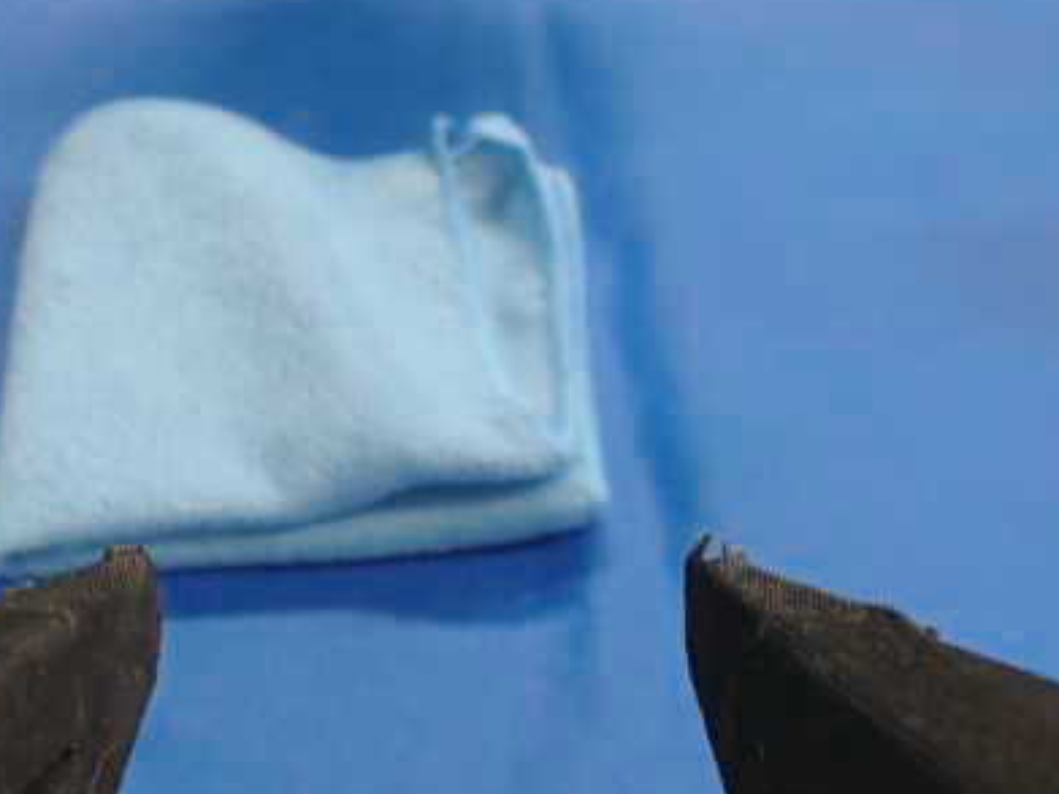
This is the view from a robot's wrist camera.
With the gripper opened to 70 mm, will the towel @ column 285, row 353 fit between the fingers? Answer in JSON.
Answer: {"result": false}
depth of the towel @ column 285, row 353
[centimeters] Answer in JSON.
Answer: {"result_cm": 42.9}
